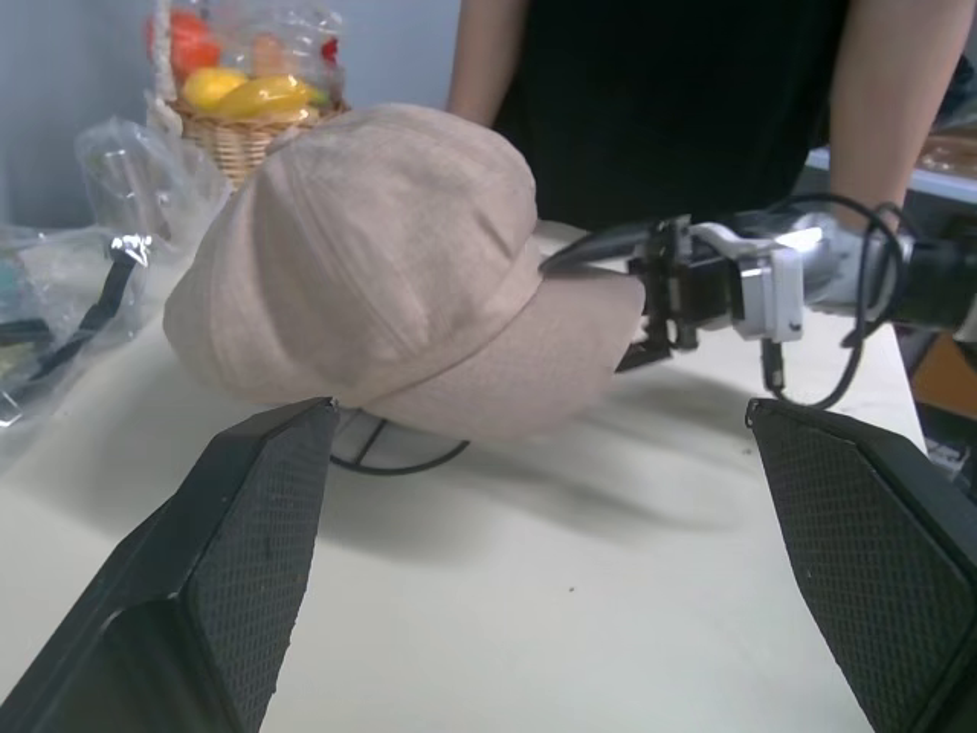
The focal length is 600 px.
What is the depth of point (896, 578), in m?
0.067
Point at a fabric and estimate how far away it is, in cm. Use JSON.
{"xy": [368, 278], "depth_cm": 24.5}
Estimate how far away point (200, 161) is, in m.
0.549
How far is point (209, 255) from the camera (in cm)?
27.0
